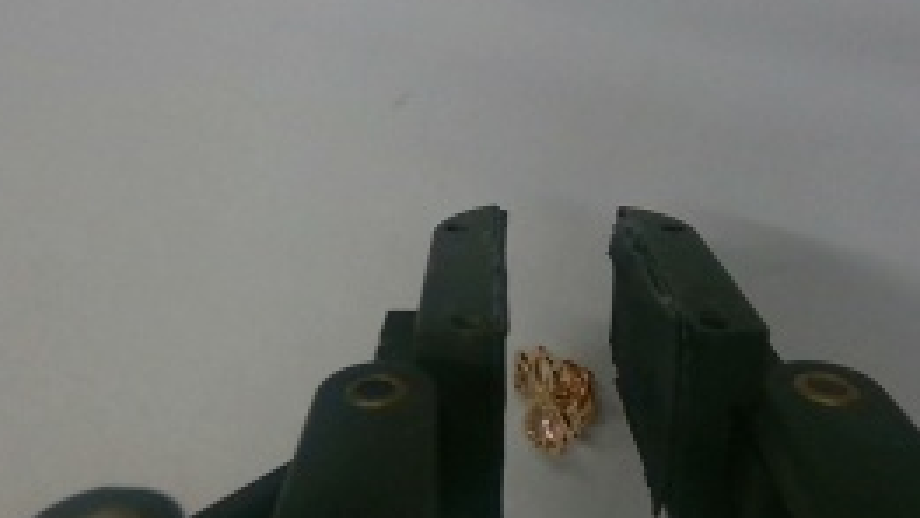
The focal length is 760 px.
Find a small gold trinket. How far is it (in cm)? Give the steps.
Pixel: (557, 397)
Edges: (546, 352), (569, 444)
Span in pixels = √((569 − 546)² + (444 − 352)²) = 95 px
Physical span ≈ 1.5 cm
Distance = focal length × physical span / span in pixels = 760 × 1.5 / 95 = 12.0 cm
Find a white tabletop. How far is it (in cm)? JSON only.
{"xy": [106, 159], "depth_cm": 18.0}
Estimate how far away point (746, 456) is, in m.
0.07
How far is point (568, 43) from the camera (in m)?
0.15
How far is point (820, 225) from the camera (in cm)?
12.6
